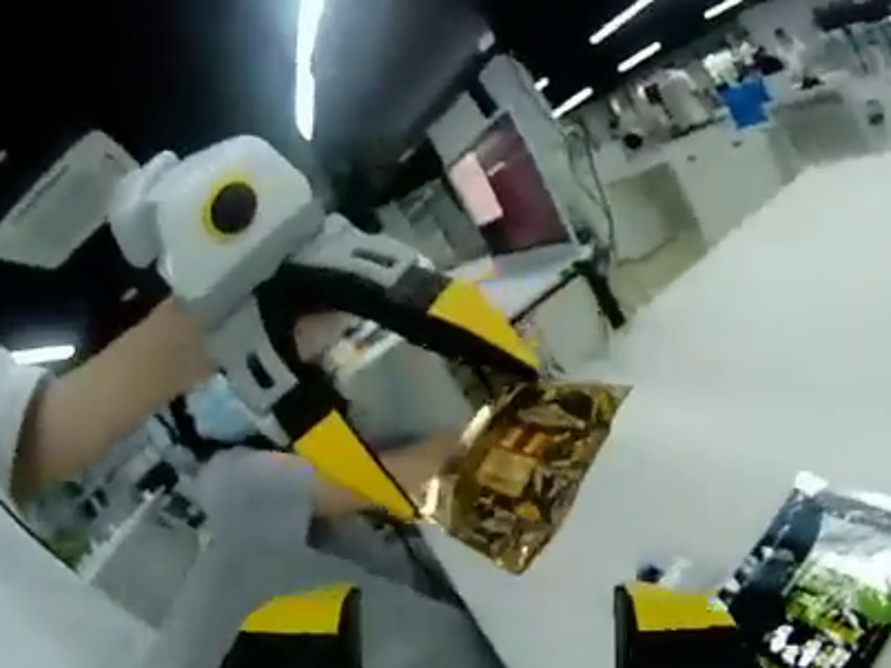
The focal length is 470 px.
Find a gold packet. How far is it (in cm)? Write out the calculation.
Location: (506, 493)
Edge pixels: (470, 544), (574, 381)
Size in the image = sqrt((574 - 470)^2 + (544 - 381)^2) = 193 px
Physical size: about 6.0 cm
Depth = focal length * physical size / size in the image = 470 * 6.0 / 193 = 14.6 cm
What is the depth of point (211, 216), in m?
0.160
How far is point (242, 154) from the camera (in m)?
0.160
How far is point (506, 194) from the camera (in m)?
0.743
